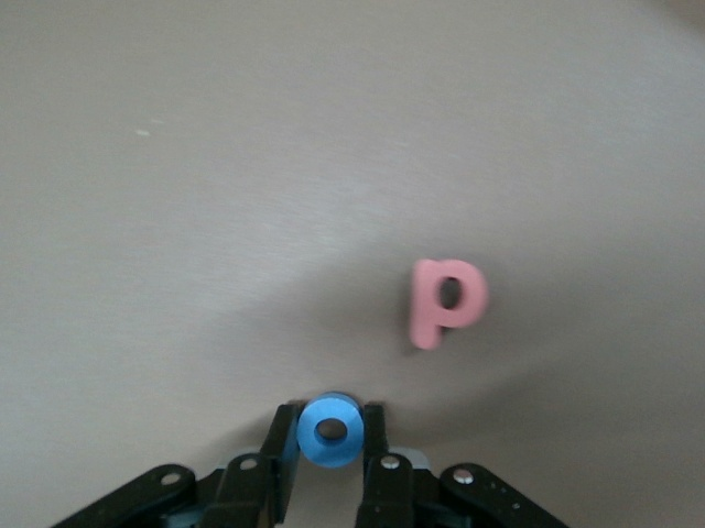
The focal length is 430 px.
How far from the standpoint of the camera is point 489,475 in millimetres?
110

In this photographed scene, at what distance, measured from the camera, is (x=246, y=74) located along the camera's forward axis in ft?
0.549

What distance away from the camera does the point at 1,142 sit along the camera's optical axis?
0.558ft

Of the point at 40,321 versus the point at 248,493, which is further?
the point at 40,321

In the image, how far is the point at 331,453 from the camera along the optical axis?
153mm

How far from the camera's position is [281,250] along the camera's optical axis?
165 millimetres

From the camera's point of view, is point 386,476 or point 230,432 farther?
point 230,432

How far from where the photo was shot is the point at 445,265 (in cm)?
15.8

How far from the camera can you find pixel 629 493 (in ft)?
0.521

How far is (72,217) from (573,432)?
0.696ft

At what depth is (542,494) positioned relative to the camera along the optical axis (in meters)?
0.160

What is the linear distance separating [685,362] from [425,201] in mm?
115

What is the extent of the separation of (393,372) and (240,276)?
0.070 metres

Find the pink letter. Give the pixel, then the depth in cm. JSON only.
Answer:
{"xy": [445, 301], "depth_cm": 16.3}

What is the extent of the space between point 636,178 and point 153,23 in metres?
0.198

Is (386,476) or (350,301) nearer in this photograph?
(386,476)

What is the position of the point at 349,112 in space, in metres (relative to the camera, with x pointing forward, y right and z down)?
(0.166, -0.002, -0.061)

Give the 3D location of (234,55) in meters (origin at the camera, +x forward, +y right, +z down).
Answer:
(0.168, -0.048, -0.084)
